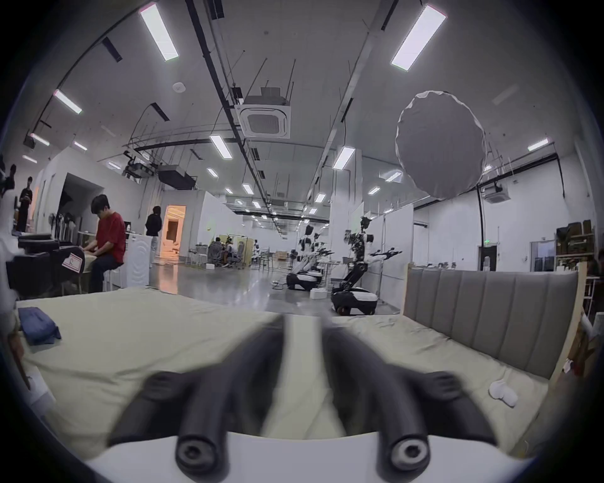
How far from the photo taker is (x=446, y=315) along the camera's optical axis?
0.688m

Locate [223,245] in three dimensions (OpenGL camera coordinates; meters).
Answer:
(-3.121, -0.132, -6.732)

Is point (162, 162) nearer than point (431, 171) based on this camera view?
No

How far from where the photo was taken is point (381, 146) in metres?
5.920

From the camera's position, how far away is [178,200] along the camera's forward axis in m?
6.591

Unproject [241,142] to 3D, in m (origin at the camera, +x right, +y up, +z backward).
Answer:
(-1.673, 2.751, -4.264)

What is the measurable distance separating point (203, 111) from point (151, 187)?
12.958 ft

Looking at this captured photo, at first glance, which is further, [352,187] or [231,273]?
[352,187]

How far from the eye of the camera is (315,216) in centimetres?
874.2

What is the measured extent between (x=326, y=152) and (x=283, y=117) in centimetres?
300.9

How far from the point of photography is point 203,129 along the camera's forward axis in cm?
519.2

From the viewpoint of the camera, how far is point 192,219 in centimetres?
658.2

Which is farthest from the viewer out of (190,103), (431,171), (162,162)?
(162,162)

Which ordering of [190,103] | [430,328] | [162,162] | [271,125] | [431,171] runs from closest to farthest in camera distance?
[430,328] < [431,171] < [271,125] < [190,103] < [162,162]

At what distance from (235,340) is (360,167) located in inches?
297.07

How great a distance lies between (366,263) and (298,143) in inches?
239.31

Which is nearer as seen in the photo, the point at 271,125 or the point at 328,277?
the point at 271,125

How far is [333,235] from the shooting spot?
258.72 inches

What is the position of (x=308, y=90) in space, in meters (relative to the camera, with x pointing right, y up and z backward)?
(0.177, 4.300, -3.883)

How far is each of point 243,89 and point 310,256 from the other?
5.301 m

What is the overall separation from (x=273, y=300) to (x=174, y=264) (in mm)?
4534

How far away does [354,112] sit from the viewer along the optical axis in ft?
14.674

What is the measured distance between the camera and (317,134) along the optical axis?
5.972 meters
